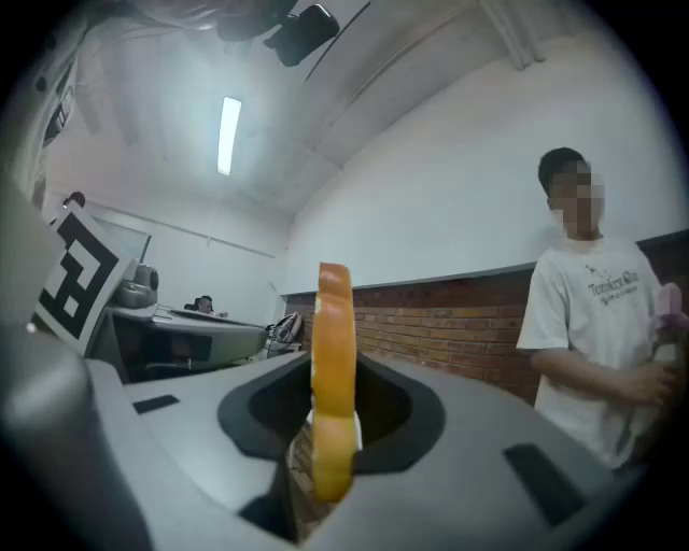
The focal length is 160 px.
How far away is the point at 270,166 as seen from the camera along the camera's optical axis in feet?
6.685

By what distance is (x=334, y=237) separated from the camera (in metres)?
1.669

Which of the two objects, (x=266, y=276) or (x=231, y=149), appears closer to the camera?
(x=231, y=149)

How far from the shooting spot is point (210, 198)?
7.381ft

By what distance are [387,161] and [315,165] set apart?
3.863 feet

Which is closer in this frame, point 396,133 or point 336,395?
point 336,395

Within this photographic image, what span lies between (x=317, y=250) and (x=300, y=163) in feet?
4.240

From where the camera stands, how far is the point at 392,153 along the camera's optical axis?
120.6cm

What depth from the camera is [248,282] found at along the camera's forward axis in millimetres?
2520

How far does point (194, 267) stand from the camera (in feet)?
6.641

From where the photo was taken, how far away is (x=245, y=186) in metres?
2.432

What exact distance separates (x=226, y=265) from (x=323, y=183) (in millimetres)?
2025

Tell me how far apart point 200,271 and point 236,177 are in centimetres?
165.1

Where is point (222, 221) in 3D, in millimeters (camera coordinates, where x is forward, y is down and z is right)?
(2358, -921, -2010)

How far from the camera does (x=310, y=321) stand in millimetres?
1939

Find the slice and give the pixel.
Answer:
[334,312]

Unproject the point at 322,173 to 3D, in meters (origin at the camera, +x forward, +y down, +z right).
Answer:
(2.132, -1.467, -0.253)

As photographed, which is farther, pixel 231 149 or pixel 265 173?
pixel 265 173
